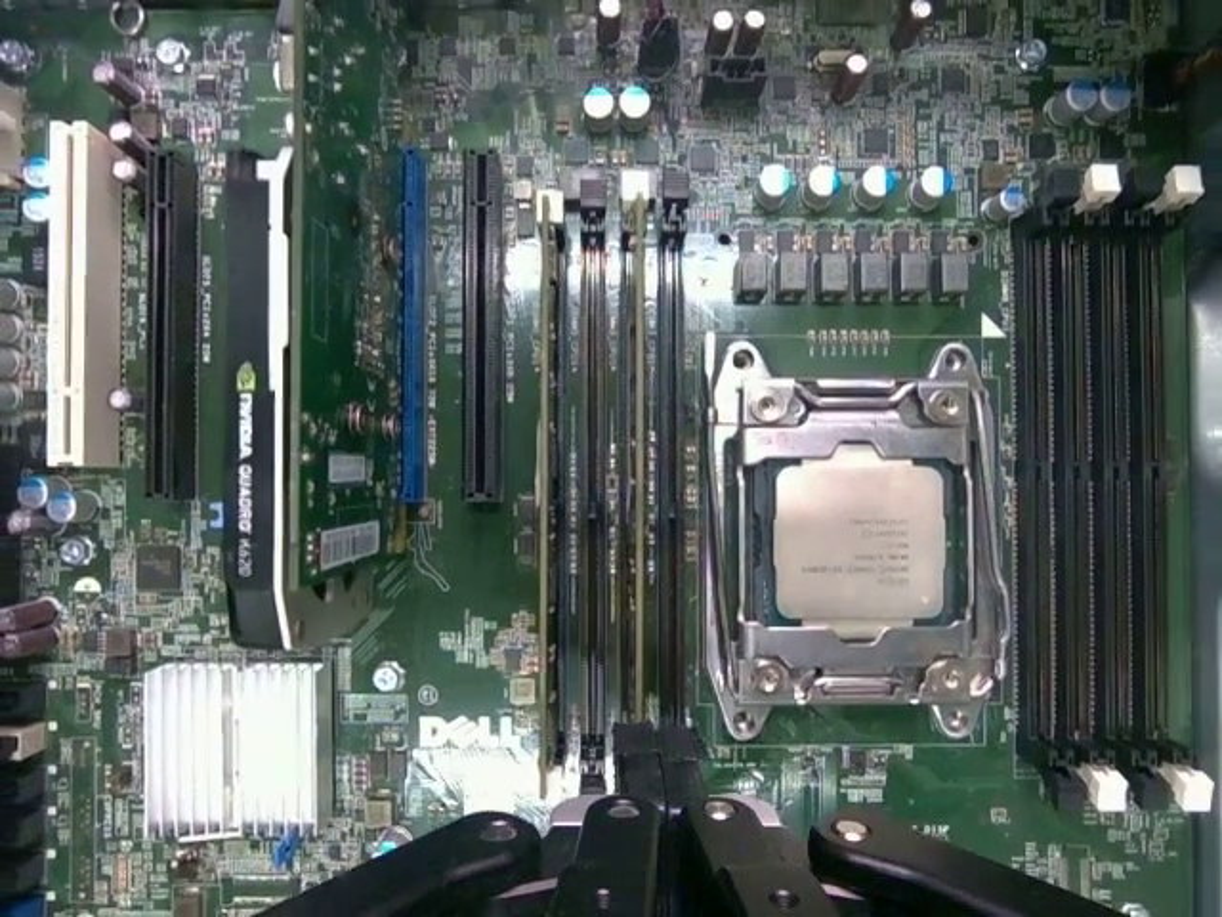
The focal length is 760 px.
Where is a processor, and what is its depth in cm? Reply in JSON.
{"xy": [860, 545], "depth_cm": 19.1}
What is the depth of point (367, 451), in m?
0.162
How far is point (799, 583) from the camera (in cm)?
19.1
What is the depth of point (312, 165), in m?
0.133
